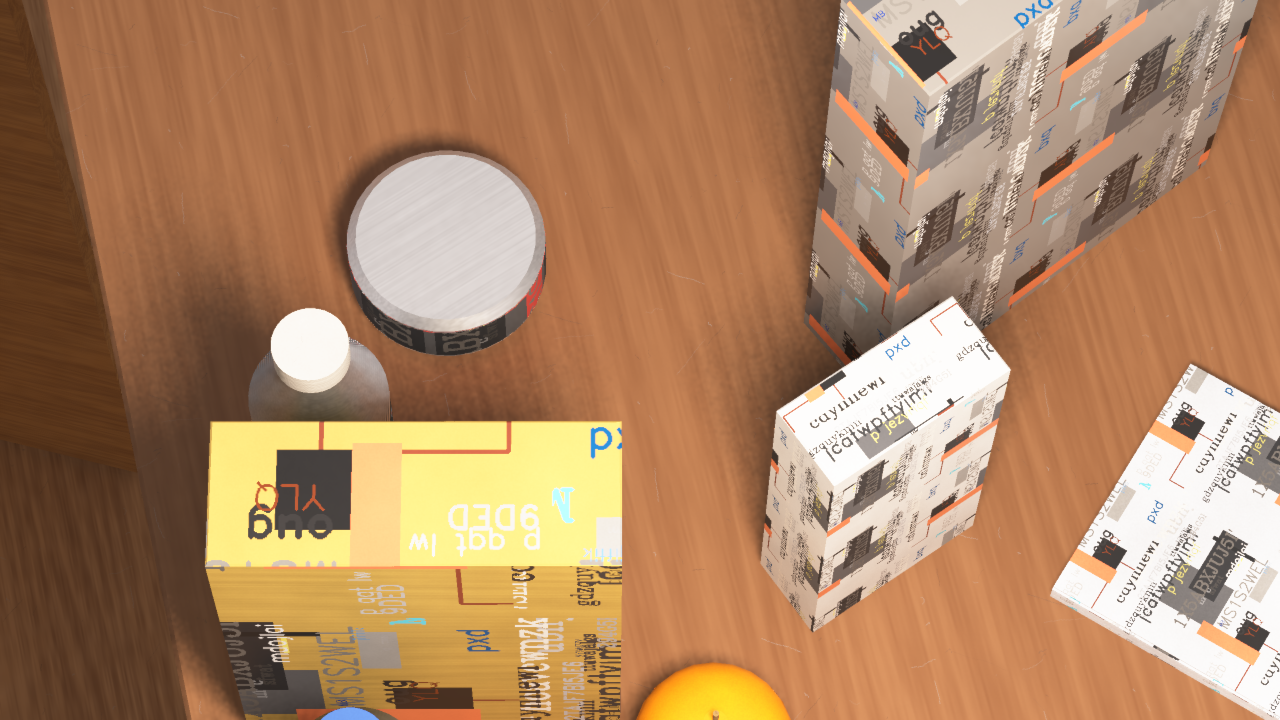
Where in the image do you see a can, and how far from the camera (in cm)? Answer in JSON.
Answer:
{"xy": [447, 253], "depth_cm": 174.8}

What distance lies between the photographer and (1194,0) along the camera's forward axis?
5.259ft

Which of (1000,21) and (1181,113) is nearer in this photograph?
(1000,21)

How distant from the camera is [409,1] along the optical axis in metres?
1.833

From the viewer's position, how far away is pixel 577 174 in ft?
5.910

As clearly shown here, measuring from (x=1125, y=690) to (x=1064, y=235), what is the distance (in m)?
0.194

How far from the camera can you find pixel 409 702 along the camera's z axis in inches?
65.93

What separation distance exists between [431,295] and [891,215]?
23.9cm

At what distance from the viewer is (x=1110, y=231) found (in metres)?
1.787

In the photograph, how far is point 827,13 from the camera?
183.2cm

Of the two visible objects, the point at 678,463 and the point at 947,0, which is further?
the point at 678,463

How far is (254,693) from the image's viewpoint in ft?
5.454

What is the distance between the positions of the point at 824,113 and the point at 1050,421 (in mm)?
174

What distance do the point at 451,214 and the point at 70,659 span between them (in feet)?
3.375

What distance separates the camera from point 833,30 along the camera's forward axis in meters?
1.829

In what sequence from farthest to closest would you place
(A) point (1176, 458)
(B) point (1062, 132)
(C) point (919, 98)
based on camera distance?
(A) point (1176, 458) → (B) point (1062, 132) → (C) point (919, 98)

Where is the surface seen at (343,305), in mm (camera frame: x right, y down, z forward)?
(-128, -24, 1777)

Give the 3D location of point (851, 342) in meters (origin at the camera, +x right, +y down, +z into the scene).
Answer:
(0.089, -0.007, 1.734)
